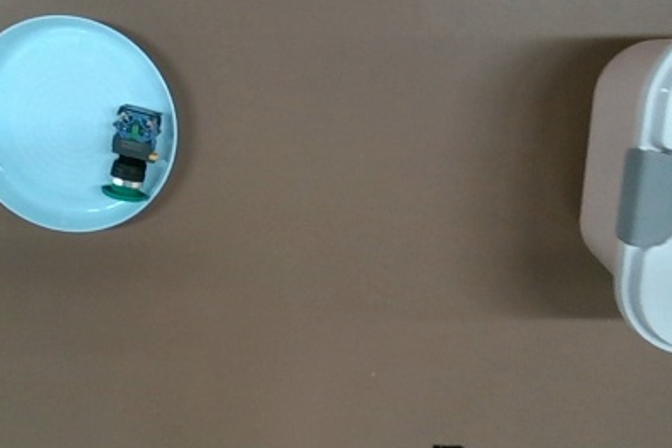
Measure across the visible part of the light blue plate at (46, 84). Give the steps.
Real span ≈ 18.1 cm
Edges: (68, 17), (68, 230)
Span in the image = 230 - 17 = 213 px
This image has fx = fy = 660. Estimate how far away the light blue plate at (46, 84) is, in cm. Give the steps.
Distance = focal length · real span / span in the image = 660 · 18.1 / 213 = 56.1 cm
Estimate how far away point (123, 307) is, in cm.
61.9
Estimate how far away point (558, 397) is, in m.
0.640
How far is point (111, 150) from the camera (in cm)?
57.5
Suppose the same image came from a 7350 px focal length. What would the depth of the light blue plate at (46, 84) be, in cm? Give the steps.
Distance = focal length · real span / span in the image = 7350 · 18.1 / 213 = 624.6 cm
